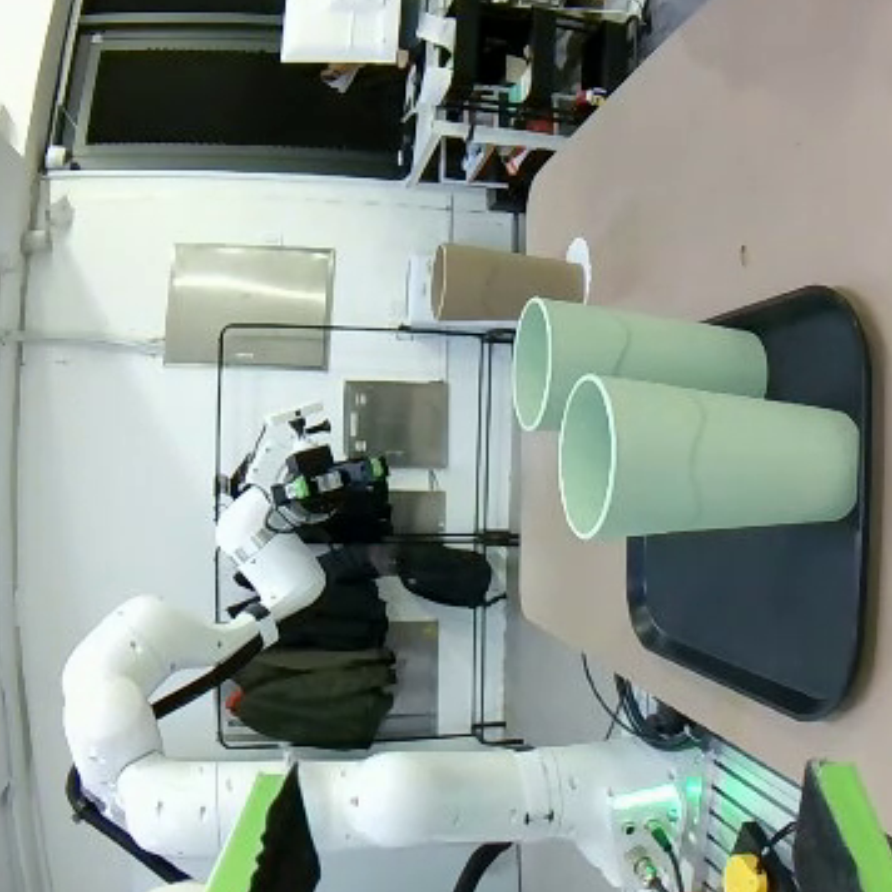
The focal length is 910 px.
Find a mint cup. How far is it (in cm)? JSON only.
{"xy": [657, 457], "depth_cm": 44.4}
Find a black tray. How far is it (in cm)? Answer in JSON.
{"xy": [757, 607], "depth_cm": 61.3}
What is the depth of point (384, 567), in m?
4.258
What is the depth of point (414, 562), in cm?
412.8
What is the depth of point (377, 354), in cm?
428.9
